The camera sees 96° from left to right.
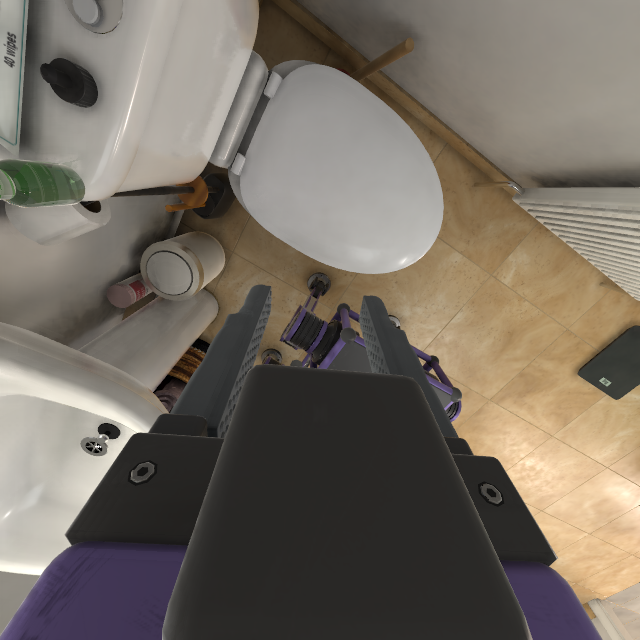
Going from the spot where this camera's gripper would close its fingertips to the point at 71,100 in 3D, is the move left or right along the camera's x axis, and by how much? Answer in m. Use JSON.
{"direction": "left", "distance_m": 0.229}

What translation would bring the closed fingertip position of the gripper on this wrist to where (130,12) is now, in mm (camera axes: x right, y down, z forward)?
(-166, -262, 83)

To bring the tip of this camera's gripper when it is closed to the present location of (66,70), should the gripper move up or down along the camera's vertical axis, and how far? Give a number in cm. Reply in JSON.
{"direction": "up", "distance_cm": 21.4}

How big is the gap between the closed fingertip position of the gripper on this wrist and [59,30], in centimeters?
35.4

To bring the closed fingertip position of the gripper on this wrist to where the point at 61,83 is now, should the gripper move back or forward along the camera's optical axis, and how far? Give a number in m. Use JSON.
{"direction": "forward", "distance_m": 0.082}

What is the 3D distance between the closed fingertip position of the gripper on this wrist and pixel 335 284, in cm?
99.3

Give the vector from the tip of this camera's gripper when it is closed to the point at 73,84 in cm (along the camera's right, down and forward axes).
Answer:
(-22.3, -20.5, 9.1)

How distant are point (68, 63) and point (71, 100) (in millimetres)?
28

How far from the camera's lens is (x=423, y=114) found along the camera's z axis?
0.862 m

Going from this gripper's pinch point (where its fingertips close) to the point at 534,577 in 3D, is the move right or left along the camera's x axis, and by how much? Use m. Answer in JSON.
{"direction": "right", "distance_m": 0.036}

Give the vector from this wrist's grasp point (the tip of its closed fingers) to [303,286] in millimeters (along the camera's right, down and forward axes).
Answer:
(-65, -126, 986)

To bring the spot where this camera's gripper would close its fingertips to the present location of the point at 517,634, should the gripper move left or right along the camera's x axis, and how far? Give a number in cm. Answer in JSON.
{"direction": "right", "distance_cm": 1.8}

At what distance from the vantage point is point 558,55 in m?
0.431

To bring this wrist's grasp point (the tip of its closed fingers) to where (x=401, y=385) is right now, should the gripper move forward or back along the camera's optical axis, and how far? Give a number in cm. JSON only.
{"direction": "back", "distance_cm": 11.9}

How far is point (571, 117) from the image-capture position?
20.72 inches

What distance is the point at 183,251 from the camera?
2.742 feet

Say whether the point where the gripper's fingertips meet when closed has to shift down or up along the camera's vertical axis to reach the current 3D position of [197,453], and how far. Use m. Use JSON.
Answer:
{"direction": "down", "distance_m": 0.037}

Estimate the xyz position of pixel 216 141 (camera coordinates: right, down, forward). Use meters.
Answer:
(-0.210, -0.362, 0.576)

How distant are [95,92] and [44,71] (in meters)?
0.039

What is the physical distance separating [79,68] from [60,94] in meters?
0.030
